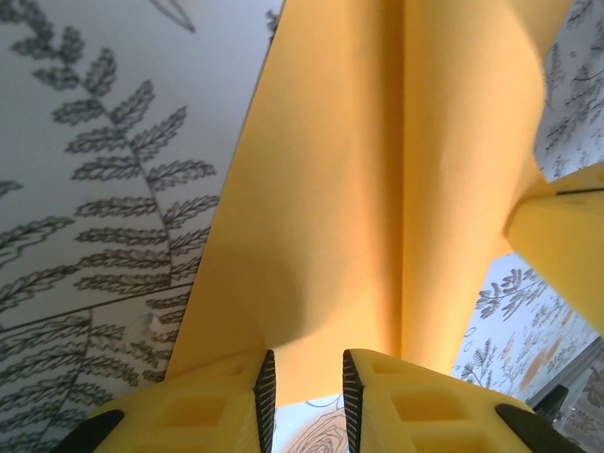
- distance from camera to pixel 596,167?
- 4.6 inches
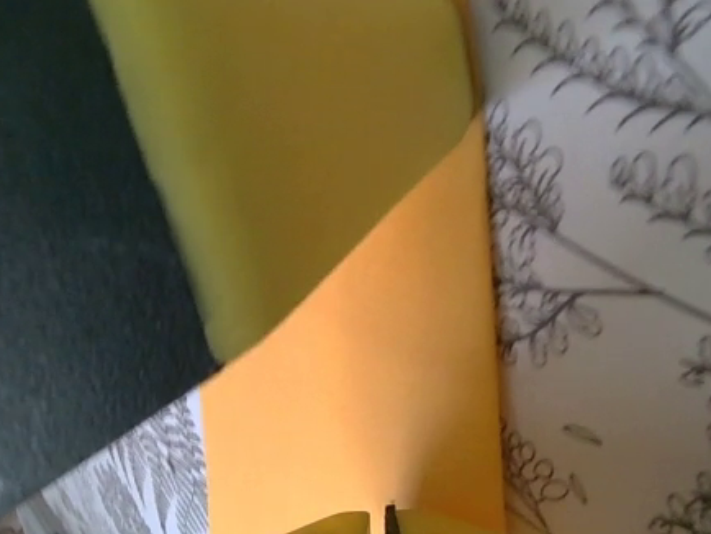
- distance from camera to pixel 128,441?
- 9.5 inches
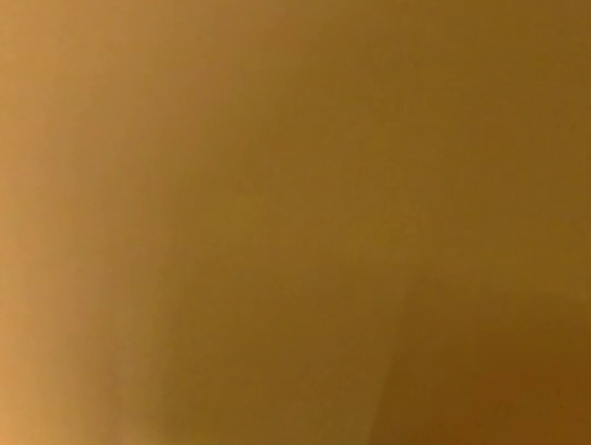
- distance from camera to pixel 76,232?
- 3.5 inches
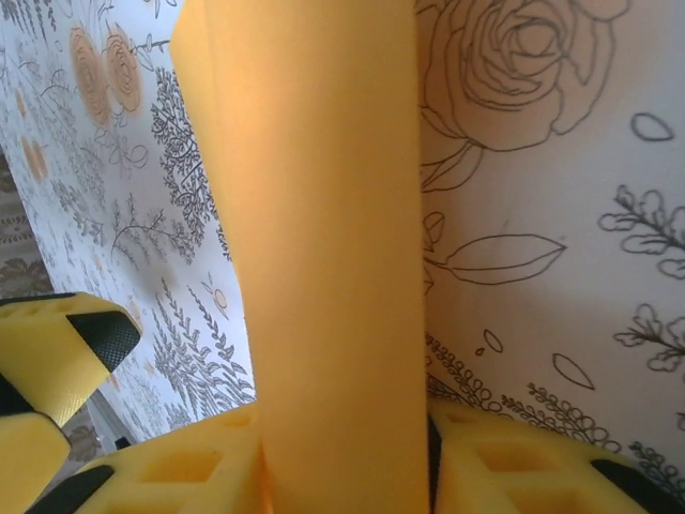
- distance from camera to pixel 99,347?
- 6.5 inches
